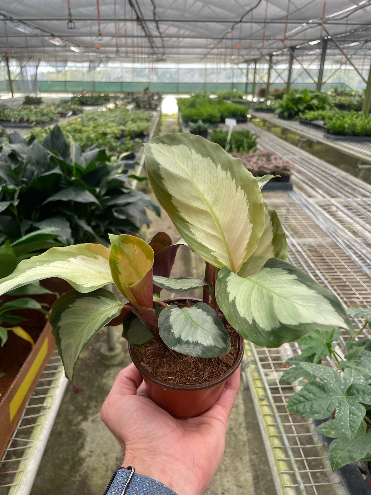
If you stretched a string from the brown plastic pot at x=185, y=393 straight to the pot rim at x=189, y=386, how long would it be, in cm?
2.5

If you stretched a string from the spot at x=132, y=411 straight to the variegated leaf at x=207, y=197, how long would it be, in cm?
25.3

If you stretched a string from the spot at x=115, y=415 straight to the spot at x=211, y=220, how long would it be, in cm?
24.7

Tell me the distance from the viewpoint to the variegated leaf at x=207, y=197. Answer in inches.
18.3

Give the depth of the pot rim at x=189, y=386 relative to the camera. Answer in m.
0.457

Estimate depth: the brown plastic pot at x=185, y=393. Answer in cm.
47.7

